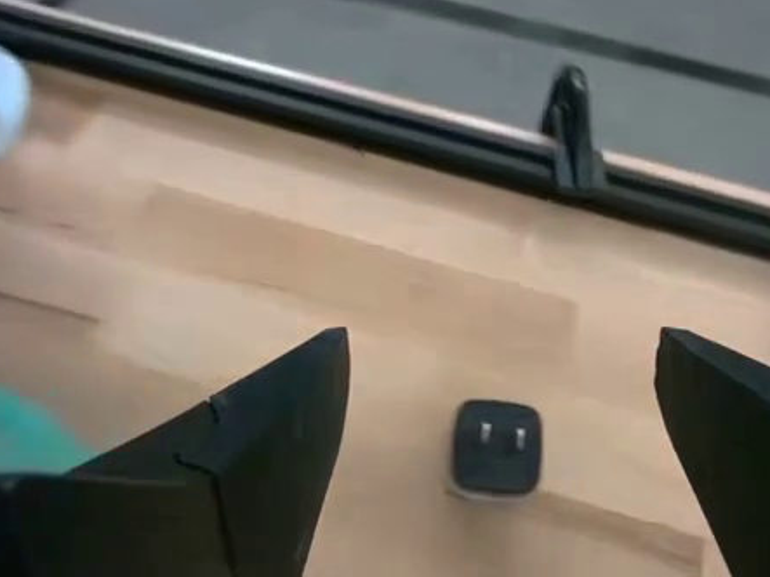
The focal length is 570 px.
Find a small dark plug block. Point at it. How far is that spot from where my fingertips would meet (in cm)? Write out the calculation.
Where the fingertips would meet: pixel (512, 359), depth ~ 10.9 cm
Small dark plug block: pixel (497, 447), depth ~ 19.6 cm
Ahead = object depth - fingertip depth = 19.6 - 10.9 = 8.7 cm
Right of the fingertips ~ 0.3 cm
Down from the fingertips ~ 4.6 cm
Total distance = sqrt(ahead**2 + right**2 + down**2) = sqrt(8.7**2 + 0.3**2 + 4.6**2) = 9.8 cm
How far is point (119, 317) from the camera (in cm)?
25.3
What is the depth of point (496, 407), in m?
0.203
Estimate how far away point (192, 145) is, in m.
0.297
